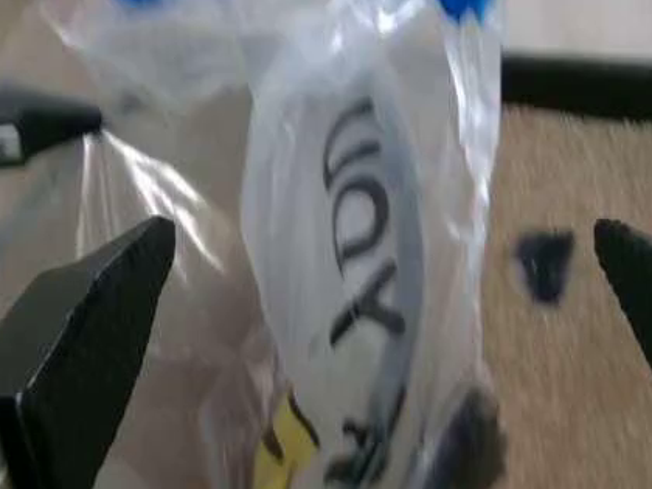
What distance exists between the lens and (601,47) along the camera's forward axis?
42.7 cm

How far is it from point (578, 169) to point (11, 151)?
43.2 cm

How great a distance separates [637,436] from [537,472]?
0.07 meters

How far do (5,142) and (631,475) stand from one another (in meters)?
0.39

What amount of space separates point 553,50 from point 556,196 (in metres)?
0.10

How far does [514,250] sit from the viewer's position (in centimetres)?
43.4

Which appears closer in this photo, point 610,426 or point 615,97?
point 610,426

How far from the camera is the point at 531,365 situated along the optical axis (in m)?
0.38

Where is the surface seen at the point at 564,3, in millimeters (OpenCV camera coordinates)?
(205, -155, 423)

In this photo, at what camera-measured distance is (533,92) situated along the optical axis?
491 millimetres

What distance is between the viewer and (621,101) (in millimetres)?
441

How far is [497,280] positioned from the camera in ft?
1.40

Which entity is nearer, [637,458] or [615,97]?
[637,458]

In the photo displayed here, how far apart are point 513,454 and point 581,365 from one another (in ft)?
0.24

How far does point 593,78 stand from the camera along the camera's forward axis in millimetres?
446

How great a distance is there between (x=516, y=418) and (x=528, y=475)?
3.2 centimetres

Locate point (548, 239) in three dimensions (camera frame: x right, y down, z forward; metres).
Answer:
(0.190, -0.003, 0.426)

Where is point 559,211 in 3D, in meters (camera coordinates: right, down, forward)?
(0.204, -0.021, 0.435)

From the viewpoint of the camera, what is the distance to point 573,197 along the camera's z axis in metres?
0.43

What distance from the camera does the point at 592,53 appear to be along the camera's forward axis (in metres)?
0.43
